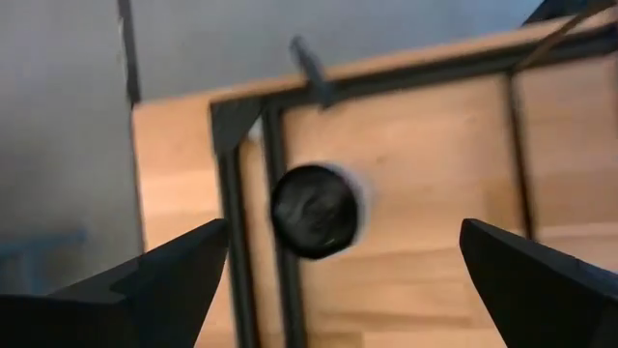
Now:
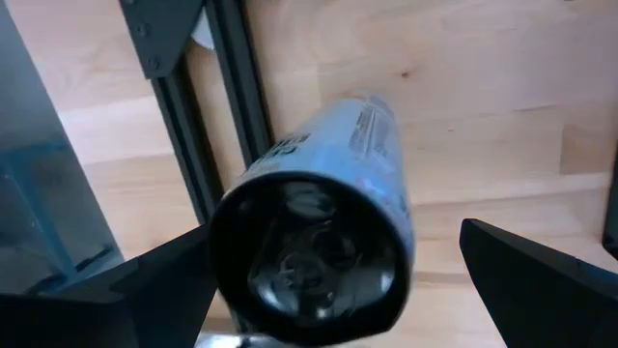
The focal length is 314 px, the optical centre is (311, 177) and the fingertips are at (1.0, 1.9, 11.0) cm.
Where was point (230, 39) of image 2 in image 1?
[272, 135]
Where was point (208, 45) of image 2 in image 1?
[255, 140]
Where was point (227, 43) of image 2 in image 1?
[270, 137]
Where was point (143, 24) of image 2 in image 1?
[221, 124]
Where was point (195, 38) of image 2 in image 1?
[248, 135]
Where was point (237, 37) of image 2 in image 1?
[276, 134]
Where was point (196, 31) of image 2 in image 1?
[250, 131]
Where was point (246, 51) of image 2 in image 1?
[280, 143]
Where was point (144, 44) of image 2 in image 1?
[217, 135]
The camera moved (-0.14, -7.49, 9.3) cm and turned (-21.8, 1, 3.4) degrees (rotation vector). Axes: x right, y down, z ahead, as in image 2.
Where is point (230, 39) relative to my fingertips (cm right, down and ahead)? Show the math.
Same point in image 1: (272, 135)
Lens distortion: small
Without the rotation = (272, 135) rotated by (21.8, -1, -3.4) degrees = (254, 3)
Shift in y = 3 - 39 = -36 px
Pixels from centre = 3 - 177 = -174 px
Depth = (focal length * move down - pixels from centre * move ahead) / shift = (314 * (-7.49) - (-174) * 9.3) / (-36) = (-2351.86 - (-1618.2)) / (-36) = -733.66 / (-36) = 20.4 cm
Right of the camera = (x - centre x) * depth / focal length = (230 - 311) * 20.4 / 314 = -5.3 cm
Down from the camera = (y - centre y) * depth / focal length = (39 - 177) * 20.4 / 314 = -9.0 cm
Offset = (right, down, depth) - fingertips = (-5.3, -9.0, 20.4) - (1.0, 1.9, 11.0) = (-6.3, -10.9, 9.4) cm
Would the fingertips close on that exact spot? no
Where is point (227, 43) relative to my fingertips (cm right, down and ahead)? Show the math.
Same point in image 1: (270, 137)
Lens distortion: small
Without the rotation = (270, 137) rotated by (21.8, -1, -3.4) degrees = (252, 6)
Shift in y = 6 - 43 = -37 px
Pixels from centre = 6 - 177 = -171 px
Depth = (focal length * move down - pixels from centre * move ahead) / shift = (314 * (-7.49) - (-171) * 9.3) / (-37) = (-2351.86 - (-1590.3)) / (-37) = -761.56 / (-37) = 20.6 cm
Right of the camera = (x - centre x) * depth / focal length = (227 - 311) * 20.6 / 314 = -5.5 cm
Down from the camera = (y - centre y) * depth / focal length = (43 - 177) * 20.6 / 314 = -8.8 cm
Offset = (right, down, depth) - fingertips = (-5.5, -8.8, 20.6) - (1.0, 1.9, 11.0) = (-6.5, -10.7, 9.6) cm
Would the fingertips close on that exact spot? no
